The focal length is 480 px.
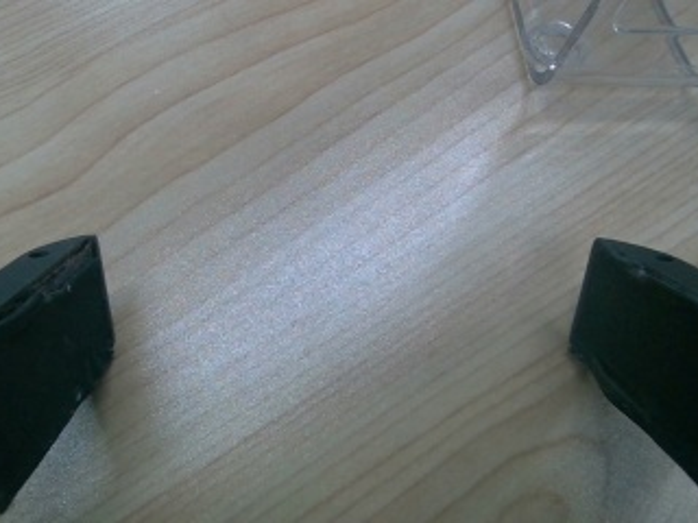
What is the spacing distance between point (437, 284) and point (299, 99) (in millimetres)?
58

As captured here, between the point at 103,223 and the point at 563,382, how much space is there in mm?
103

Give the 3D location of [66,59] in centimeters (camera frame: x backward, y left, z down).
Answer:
(-11.9, 7.5, -5.3)

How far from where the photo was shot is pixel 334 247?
0.342 feet

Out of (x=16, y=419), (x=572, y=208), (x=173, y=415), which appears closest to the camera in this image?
(x=16, y=419)

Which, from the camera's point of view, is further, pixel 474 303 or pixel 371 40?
pixel 371 40

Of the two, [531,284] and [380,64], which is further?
[380,64]

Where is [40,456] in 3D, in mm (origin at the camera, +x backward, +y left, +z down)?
(-63, 43, 27)

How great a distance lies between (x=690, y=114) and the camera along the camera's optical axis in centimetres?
12.8

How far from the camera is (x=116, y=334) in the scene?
0.304 feet

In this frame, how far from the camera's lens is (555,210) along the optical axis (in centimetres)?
11.3

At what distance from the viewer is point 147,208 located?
10.4cm

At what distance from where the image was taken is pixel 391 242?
0.106 meters

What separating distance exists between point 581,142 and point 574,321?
4.9 centimetres

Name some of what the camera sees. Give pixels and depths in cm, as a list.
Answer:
- organizer (603, 44): 13.6 cm

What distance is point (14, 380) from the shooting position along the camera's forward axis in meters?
0.058

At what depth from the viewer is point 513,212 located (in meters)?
0.112

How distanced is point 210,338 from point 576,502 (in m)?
0.075
